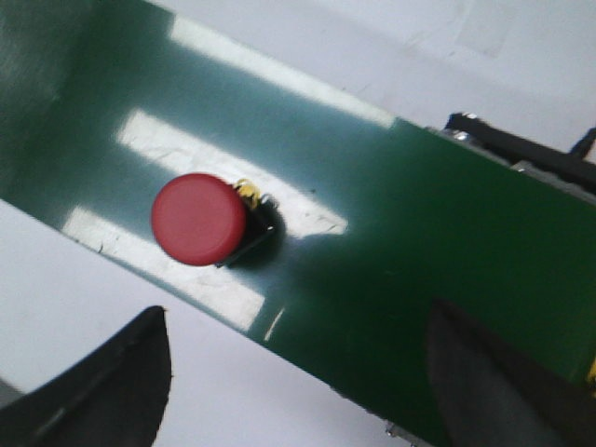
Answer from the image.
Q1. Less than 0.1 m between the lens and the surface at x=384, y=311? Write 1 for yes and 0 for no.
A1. 0

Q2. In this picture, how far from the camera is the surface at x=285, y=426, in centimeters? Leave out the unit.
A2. 30.8

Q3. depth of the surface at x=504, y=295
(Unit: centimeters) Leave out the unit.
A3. 23.5

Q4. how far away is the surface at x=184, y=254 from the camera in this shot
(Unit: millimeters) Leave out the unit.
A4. 182

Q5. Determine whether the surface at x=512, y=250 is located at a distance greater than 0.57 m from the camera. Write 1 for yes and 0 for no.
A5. 0

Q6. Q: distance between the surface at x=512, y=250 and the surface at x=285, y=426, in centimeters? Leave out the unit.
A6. 18.5

